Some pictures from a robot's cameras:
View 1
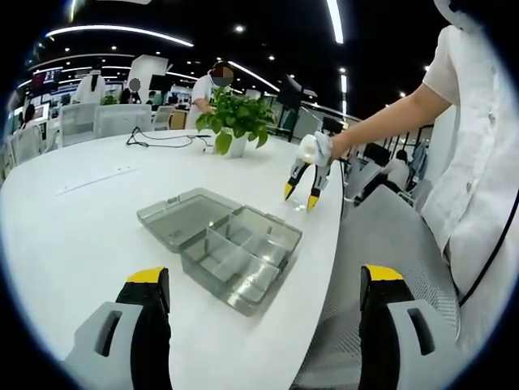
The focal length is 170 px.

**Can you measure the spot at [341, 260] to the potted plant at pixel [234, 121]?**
603mm.

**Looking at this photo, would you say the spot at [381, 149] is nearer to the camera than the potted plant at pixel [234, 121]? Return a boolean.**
False

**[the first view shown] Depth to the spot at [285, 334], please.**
149mm.

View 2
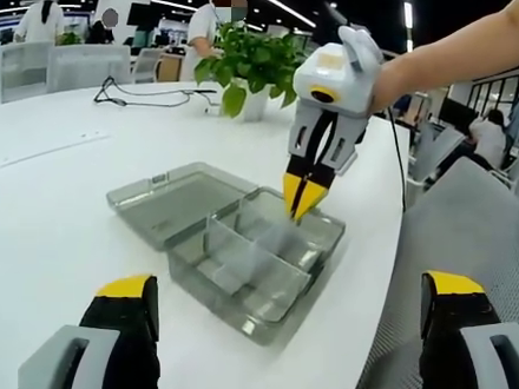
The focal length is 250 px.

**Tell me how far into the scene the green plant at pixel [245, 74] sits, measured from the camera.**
628mm.

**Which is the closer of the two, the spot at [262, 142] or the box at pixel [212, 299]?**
The box at pixel [212, 299].

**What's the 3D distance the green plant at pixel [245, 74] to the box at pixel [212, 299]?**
602mm.

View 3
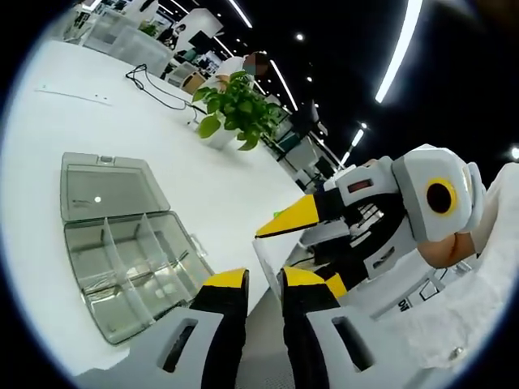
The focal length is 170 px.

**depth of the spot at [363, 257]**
111mm.

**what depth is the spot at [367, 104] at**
2858mm.

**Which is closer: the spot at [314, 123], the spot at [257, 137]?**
The spot at [257, 137].

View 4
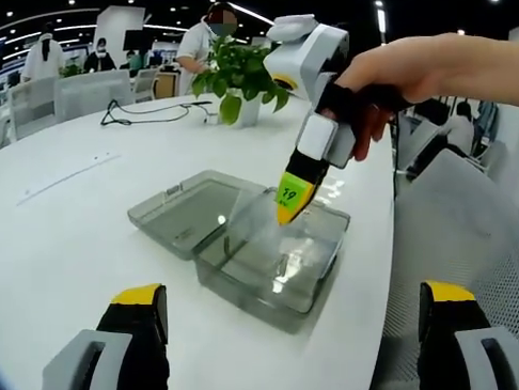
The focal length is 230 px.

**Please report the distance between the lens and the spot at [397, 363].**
135mm.

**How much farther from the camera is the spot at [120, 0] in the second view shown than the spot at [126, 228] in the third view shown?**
3164mm.

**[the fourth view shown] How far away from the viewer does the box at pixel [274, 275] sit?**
234mm.

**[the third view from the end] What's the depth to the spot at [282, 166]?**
492mm.

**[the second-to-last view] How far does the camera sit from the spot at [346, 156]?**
5205mm.

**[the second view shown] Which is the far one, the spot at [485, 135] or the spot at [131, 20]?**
The spot at [131, 20].

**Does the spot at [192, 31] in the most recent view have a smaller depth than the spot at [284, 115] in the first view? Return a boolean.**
True

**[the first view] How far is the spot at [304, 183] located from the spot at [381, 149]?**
3053mm.

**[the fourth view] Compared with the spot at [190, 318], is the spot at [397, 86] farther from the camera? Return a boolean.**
False

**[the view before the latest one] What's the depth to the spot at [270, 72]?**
4413mm.

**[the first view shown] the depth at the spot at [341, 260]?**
297mm.

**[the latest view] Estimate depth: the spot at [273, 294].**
212mm.

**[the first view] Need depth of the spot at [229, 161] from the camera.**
674mm.

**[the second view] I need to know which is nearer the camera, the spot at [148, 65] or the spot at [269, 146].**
The spot at [269, 146].

